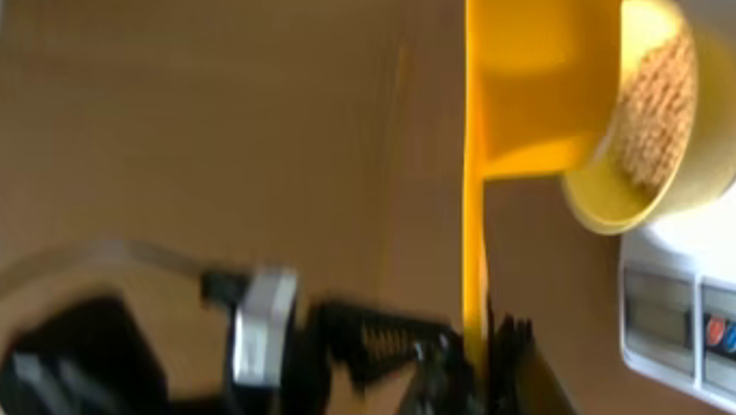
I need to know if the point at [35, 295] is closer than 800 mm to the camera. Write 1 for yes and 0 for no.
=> 0
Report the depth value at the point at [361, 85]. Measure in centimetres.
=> 111.3 cm
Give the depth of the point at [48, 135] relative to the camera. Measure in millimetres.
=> 1030 mm
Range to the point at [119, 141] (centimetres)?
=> 104.6 cm
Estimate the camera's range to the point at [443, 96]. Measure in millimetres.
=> 902 mm
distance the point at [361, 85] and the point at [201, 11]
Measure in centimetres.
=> 26.1 cm
